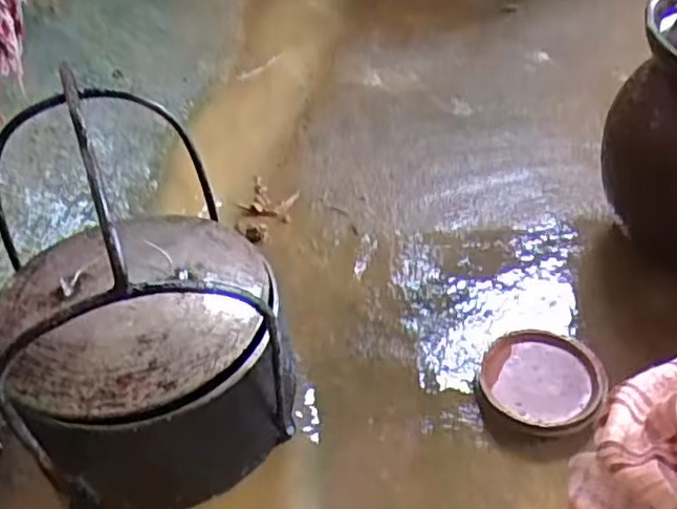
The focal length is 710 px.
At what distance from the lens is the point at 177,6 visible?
4.350ft

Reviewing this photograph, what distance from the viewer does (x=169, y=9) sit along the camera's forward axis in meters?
1.32

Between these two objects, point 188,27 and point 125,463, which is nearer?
point 125,463

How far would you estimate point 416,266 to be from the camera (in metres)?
0.86

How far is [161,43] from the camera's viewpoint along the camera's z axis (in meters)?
1.27

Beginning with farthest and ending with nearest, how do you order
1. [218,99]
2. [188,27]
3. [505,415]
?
[188,27] > [218,99] > [505,415]

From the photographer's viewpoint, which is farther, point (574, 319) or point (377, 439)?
point (574, 319)

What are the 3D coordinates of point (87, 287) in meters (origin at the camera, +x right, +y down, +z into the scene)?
(-0.212, 0.027, 0.603)

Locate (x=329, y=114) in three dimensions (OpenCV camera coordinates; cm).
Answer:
(-1.4, -22.3, 114.1)

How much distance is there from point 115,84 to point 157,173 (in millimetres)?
172

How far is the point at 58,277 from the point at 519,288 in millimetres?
490

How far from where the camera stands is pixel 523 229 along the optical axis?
88.6 centimetres

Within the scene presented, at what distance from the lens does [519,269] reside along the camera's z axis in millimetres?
836

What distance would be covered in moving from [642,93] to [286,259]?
0.45 metres

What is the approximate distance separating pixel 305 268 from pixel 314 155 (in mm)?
254

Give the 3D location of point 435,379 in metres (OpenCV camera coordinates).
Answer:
(0.104, 0.134, 0.759)

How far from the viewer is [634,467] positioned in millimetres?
261

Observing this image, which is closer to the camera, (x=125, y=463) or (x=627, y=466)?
(x=627, y=466)

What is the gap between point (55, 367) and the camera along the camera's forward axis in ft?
1.82

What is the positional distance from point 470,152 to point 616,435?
2.560ft

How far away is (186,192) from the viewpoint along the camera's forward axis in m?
1.02

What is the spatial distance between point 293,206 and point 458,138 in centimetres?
26.7

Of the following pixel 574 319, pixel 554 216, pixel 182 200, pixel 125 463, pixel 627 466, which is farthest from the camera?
pixel 182 200
